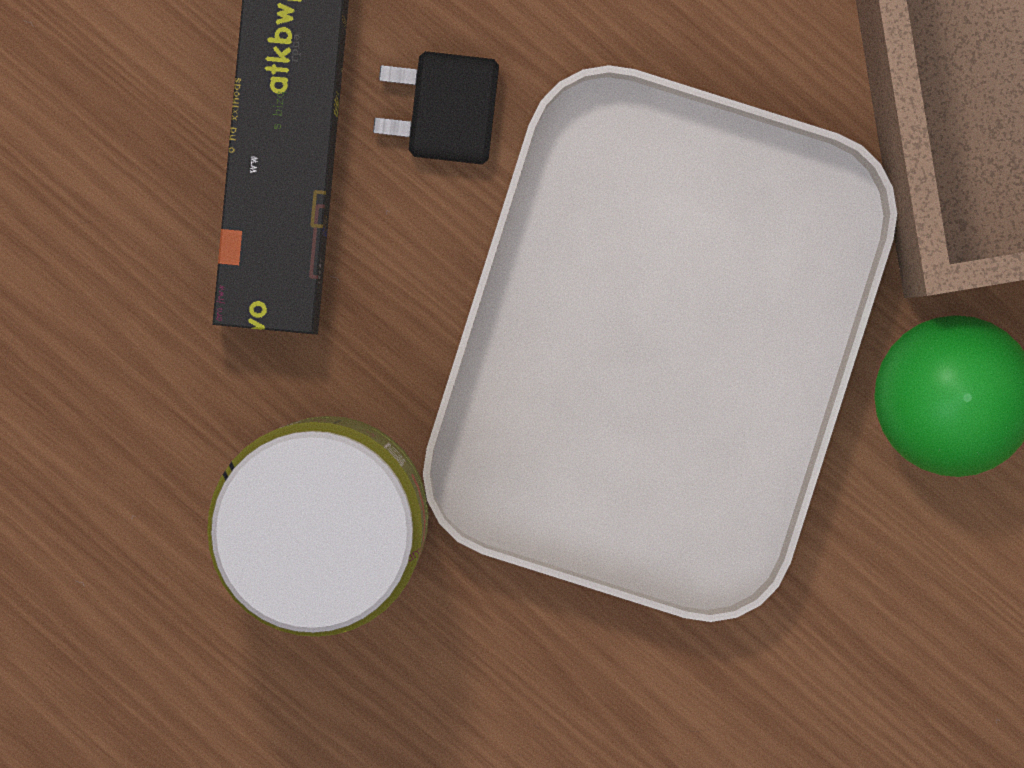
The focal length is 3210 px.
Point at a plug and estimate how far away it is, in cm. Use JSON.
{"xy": [446, 107], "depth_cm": 133.7}
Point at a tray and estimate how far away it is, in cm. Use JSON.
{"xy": [659, 343], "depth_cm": 135.5}
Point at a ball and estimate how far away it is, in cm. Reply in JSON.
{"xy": [953, 396], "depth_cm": 129.2}
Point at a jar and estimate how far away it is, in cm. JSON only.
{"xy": [318, 525], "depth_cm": 123.7}
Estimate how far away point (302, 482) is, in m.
1.24
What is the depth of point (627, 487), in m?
1.36
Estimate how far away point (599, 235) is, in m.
1.35
